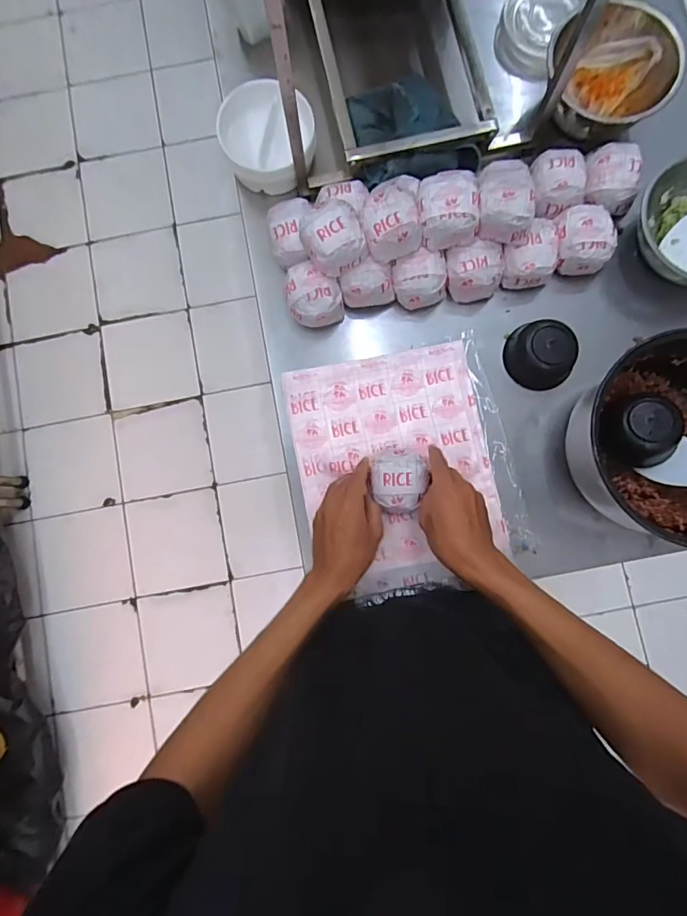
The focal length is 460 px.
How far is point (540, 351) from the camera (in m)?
0.586
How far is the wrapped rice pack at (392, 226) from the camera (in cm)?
57.8
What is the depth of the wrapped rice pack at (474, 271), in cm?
61.6
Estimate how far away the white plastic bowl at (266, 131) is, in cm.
63.6
